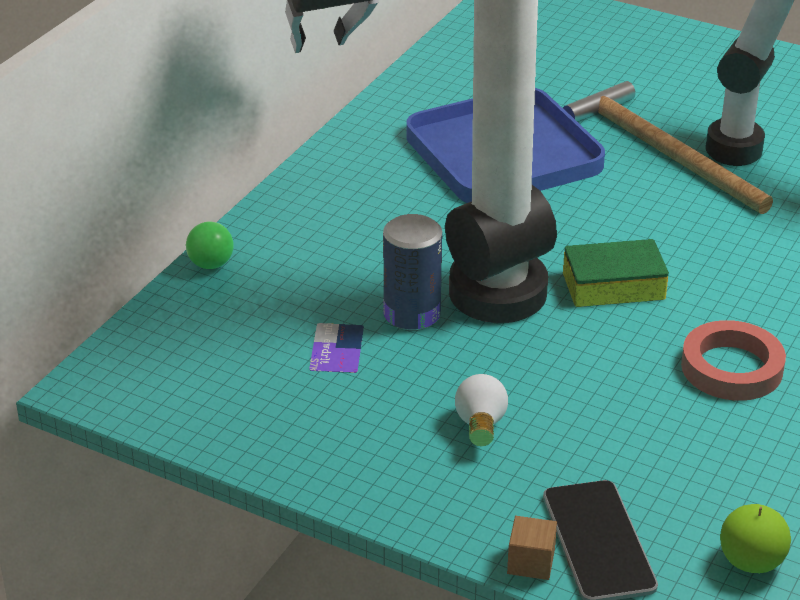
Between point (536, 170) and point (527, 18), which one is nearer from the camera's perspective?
point (527, 18)

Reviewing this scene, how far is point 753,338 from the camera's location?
6.403 feet

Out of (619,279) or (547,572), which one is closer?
(547,572)

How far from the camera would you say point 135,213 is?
211.1 cm

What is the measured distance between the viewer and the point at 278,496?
1.775 metres

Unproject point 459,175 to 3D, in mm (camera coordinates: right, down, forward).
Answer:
(77, -161, 2249)

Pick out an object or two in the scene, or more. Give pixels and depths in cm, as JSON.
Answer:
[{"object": "block", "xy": [531, 547], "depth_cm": 166.1}, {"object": "ball", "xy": [209, 245], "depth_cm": 205.1}]

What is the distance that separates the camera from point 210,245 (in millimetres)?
2051

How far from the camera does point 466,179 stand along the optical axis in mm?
2242

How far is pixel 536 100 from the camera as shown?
7.848ft

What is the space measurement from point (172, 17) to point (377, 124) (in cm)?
39.4

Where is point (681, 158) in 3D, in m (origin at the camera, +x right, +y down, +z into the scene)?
(0.365, -0.183, 2.260)

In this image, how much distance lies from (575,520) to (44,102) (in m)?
0.721

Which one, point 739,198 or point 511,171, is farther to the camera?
point 739,198

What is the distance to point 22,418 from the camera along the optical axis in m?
1.904

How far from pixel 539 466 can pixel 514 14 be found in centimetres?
46.8

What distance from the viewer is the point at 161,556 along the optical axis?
7.984 ft

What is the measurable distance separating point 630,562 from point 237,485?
40.7 cm
